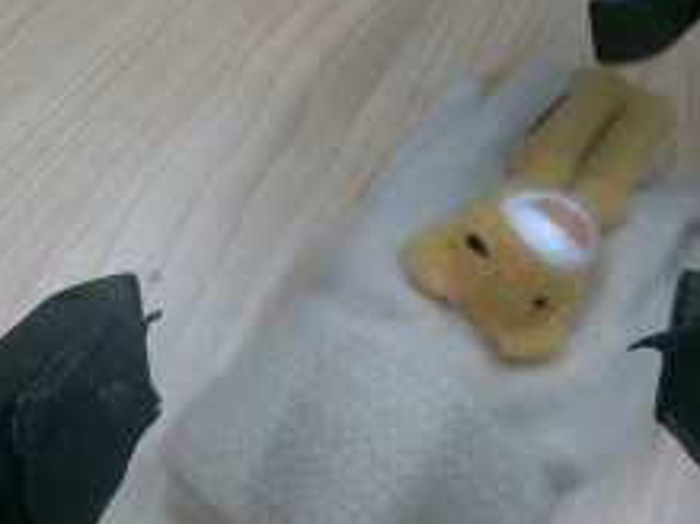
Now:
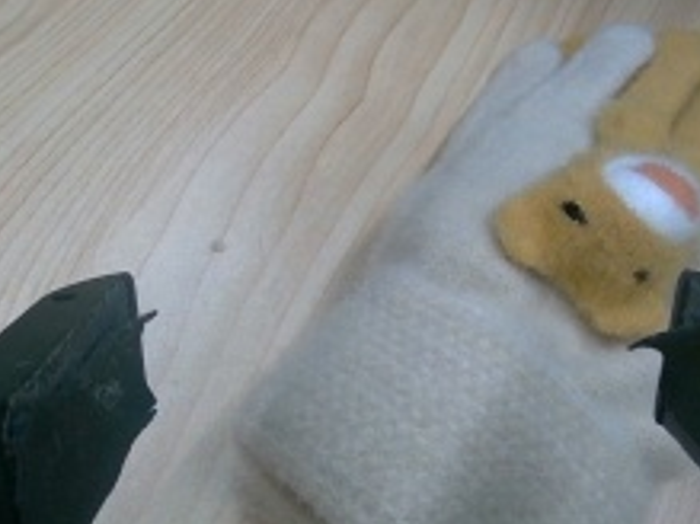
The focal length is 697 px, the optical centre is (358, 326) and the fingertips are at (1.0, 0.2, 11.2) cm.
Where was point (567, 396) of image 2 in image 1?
[471, 415]
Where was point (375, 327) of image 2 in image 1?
[294, 355]
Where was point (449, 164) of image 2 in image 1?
[370, 198]
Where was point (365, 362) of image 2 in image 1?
[284, 388]
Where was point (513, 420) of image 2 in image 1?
[419, 439]
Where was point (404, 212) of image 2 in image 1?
[326, 245]
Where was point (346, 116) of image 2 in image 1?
[283, 148]
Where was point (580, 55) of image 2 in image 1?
[499, 91]
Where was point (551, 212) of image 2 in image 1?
[457, 245]
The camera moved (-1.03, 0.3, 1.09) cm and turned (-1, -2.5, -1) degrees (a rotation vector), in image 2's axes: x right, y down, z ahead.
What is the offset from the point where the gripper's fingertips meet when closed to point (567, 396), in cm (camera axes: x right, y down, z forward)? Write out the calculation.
Match in image 1: (471, 415)
Lens distortion: small
Without the rotation = (471, 415) rotated by (1, 2.5, 1) degrees = (501, 406)
Shift in x = 501 - 567 = -66 px
Pixels from centre = 501 - 358 = 143 px
Depth = (focal length · move right - pixels from centre · move ahead) / shift = (697 · (-1.03) - 143 · 1.09) / (-66) = (-717.91 - 155.87) / (-66) = -873.78 / (-66) = 13.2 cm
Right of the camera = (x - centre x) · depth / focal length = (567 - 358) · 13.2 / 697 = 4.0 cm
Down from the camera = (y - centre y) · depth / focal length = (396 - 326) · 13.2 / 697 = 1.3 cm
Offset = (right, down, depth) - fingertips = (4.0, 1.3, 13.2) - (1.0, 0.2, 11.2) = (3.0, 1.1, 2.0) cm
Between the fingers? no
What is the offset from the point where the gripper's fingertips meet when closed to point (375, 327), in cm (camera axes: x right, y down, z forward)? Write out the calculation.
Match in image 1: (294, 355)
Lens distortion: small
Without the rotation = (294, 355) rotated by (1, 2.5, 1) degrees = (324, 342)
Shift in x = 324 - 375 = -51 px
Pixels from centre = 324 - 358 = -34 px
Depth = (focal length · move right - pixels from centre · move ahead) / shift = (697 · (-1.03) - (-34) · 1.09) / (-51) = (-717.91 - (-37.06)) / (-51) = -680.85 / (-51) = 13.3 cm
Right of the camera = (x - centre x) · depth / focal length = (375 - 358) · 13.3 / 697 = 0.3 cm
Down from the camera = (y - centre y) · depth / focal length = (327 - 326) · 13.3 / 697 = 0.0 cm
Offset = (right, down, depth) - fingertips = (0.3, 0.0, 13.3) - (1.0, 0.2, 11.2) = (-0.7, -0.2, 2.1) cm
Between the fingers? no
